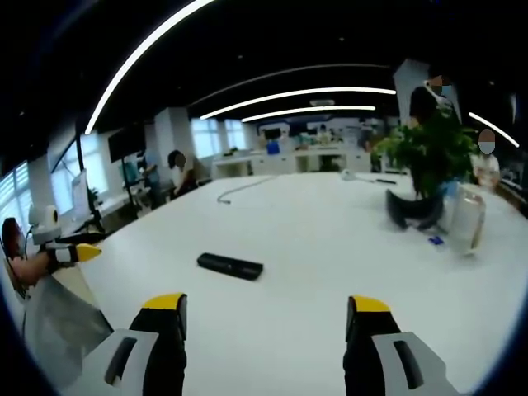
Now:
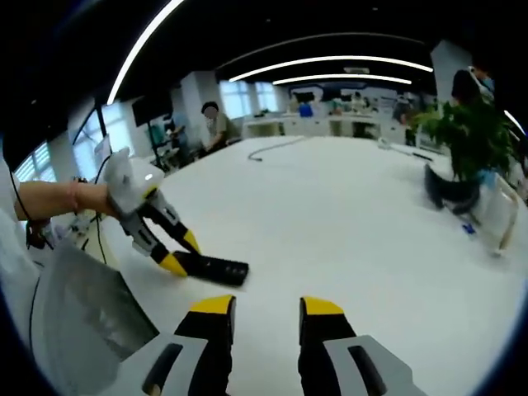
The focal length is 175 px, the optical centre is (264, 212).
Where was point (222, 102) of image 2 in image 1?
[193, 141]
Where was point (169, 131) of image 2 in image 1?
[142, 169]
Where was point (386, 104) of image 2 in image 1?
[351, 133]
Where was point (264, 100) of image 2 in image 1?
[233, 138]
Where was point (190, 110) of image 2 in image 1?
[163, 149]
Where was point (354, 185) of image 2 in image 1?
[319, 220]
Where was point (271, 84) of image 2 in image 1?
[240, 122]
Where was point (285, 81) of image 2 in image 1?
[254, 118]
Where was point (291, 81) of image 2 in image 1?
[260, 117]
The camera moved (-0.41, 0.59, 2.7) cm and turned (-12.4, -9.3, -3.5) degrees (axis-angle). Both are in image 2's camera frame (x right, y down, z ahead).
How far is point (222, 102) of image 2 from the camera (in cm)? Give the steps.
Match in image 1: (193, 141)
Lens distortion: too large to triangulate
Estimated depth ~ 353.0 cm
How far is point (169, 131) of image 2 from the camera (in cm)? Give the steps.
Match in image 1: (142, 169)
Lens distortion: too large to triangulate
Estimated depth ~ 207.5 cm
